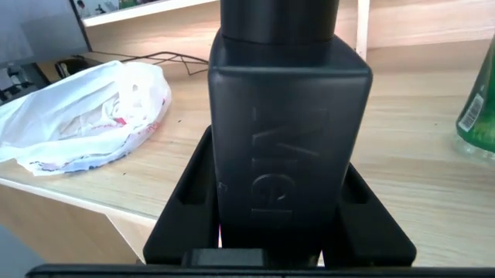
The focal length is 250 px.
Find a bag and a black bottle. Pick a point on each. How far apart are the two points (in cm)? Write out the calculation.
Bag: at (78, 123), depth ~ 54.9 cm
Black bottle: at (289, 76), depth ~ 5.4 cm
Offset across the image ~ 37.5 cm
Depth offset = 54.9 - 5.4 = 49.5 cm
Straight-line distance = sqrt(offset across the image**2 + depth offset**2) = sqrt(37.5**2 + 49.5**2) = 62.1 cm
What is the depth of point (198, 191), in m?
0.085
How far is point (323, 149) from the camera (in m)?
0.064
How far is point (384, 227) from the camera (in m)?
0.073
